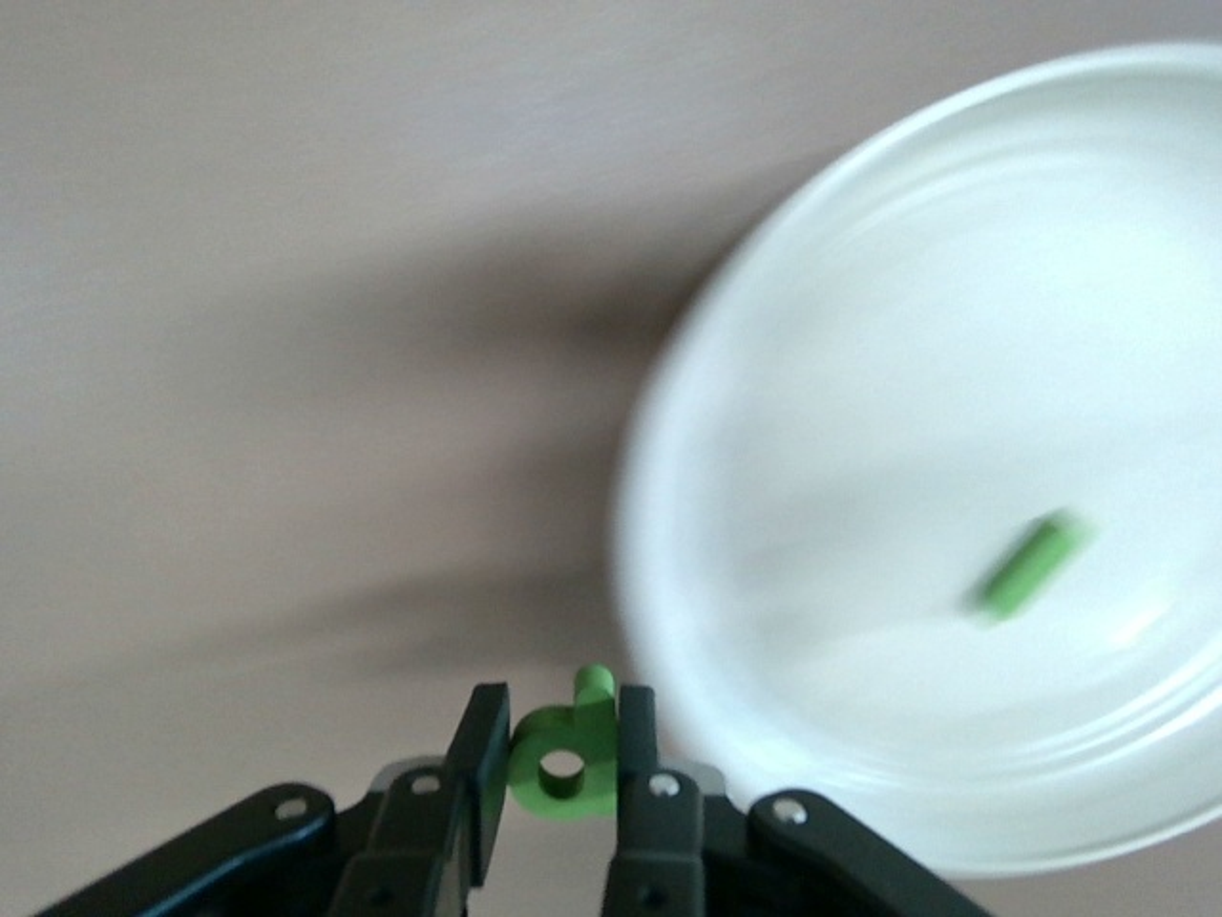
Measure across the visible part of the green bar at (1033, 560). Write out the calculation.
Real size ≈ 3.2 cm
Edge pixels: (987, 608), (1074, 519)
Size in the image = √((1074 - 987)² + (608 - 519)²) = 124 px
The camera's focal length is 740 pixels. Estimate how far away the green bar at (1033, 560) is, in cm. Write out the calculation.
Distance from the camera = focal length · real size / size in the image = 740 · 3.2 / 124 = 19.1 cm
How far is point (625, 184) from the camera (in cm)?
16.7
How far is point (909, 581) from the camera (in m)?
0.194
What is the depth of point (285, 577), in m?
0.198
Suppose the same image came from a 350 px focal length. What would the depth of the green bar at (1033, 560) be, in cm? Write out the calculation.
Distance from the camera = focal length · real size / size in the image = 350 · 3.2 / 124 = 9.0 cm
